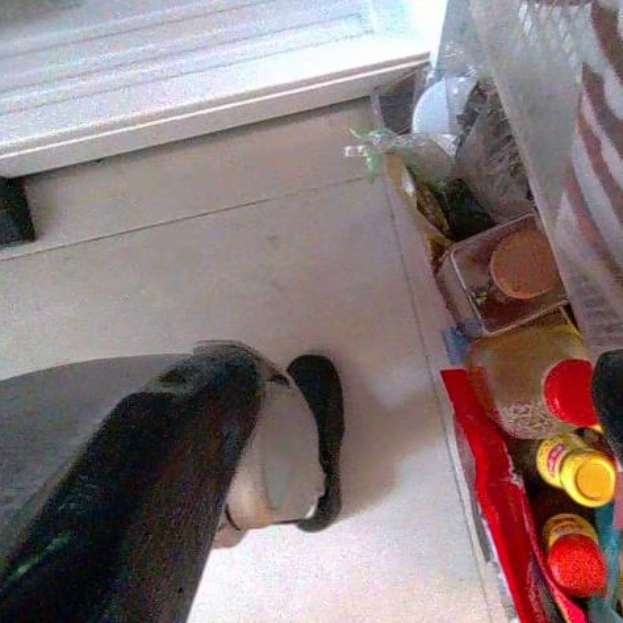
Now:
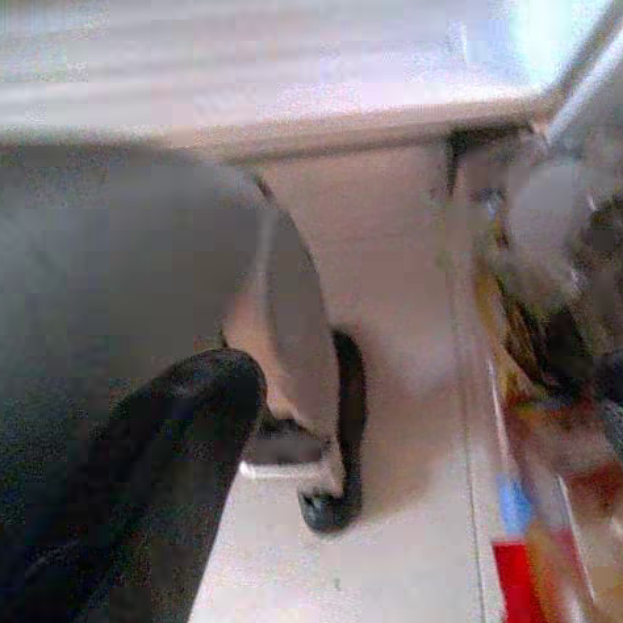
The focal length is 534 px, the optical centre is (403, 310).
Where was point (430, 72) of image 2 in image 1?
[348, 41]
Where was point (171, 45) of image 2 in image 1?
[148, 39]
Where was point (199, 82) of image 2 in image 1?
[172, 68]
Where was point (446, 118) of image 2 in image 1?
[363, 74]
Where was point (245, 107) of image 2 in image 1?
[210, 86]
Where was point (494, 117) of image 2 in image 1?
[404, 70]
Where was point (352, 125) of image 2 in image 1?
[296, 91]
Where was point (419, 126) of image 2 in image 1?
[348, 86]
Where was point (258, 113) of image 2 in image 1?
[221, 90]
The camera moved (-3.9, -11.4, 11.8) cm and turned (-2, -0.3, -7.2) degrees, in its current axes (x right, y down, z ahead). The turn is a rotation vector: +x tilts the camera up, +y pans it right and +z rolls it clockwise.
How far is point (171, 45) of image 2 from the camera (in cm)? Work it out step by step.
Match in image 1: (148, 39)
Lens distortion: small
Without the rotation = (148, 39) rotated by (2, 0.3, 7.2) degrees = (184, -15)
Shift in y = -15 − 45 = -60 px
Pixels from centre = -15 − 310 = -325 px
Depth = (focal length × move down − pixels from centre × move ahead) ÷ shift = (534 × (-11.4) − (-325) × 11.8) ÷ (-60) = (-6087.6 − (-3835)) ÷ (-60) = -2252.6 ÷ (-60) = 37.5 cm
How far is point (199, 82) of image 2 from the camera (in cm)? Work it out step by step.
Match in image 1: (172, 68)
Lens distortion: small
Without the rotation = (172, 68) rotated by (2, 0.3, 7.2) degrees = (205, 18)
Shift in y = 18 − 82 = -64 px
Pixels from centre = 18 − 310 = -292 px
Depth = (focal length × move down − pixels from centre × move ahead) ÷ shift = (534 × (-11.4) − (-292) × 11.8) ÷ (-64) = (-6087.6 − (-3445.6)) ÷ (-64) = -2642 ÷ (-64) = 41.3 cm
